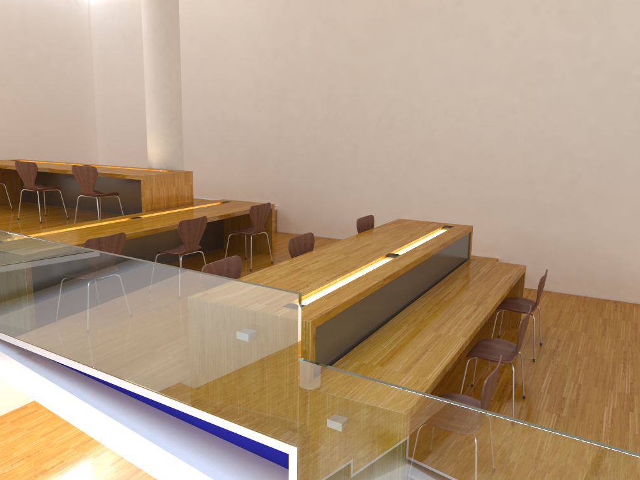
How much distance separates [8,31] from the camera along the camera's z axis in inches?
322

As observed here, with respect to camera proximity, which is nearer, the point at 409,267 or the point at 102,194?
the point at 409,267

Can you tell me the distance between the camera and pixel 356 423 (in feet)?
8.29

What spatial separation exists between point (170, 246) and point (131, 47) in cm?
437

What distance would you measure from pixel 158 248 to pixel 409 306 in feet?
10.6

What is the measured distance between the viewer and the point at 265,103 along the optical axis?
8.01 meters

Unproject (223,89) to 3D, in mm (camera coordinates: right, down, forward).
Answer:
(-1410, -2206, 8308)

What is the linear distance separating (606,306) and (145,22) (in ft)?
19.8

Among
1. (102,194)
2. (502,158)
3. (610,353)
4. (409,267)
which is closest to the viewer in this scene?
(409,267)

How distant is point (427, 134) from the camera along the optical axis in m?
6.97

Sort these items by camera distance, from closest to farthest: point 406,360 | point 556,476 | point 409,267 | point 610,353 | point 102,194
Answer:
point 556,476
point 406,360
point 409,267
point 610,353
point 102,194

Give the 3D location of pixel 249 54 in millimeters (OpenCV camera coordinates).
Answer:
(-987, -2610, 7996)

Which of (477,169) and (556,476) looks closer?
(556,476)

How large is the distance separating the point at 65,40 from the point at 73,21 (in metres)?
0.36

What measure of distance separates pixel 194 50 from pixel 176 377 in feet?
21.3

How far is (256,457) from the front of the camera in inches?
128

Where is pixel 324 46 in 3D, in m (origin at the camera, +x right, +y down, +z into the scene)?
(0.06, -2.53, 7.43)

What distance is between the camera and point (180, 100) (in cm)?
686

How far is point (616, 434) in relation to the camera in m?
3.50

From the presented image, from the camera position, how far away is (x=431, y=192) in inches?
278

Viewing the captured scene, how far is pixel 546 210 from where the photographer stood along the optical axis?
6.46 metres

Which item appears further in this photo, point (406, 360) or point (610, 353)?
point (610, 353)

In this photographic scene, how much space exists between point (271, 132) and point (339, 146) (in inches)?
42.9
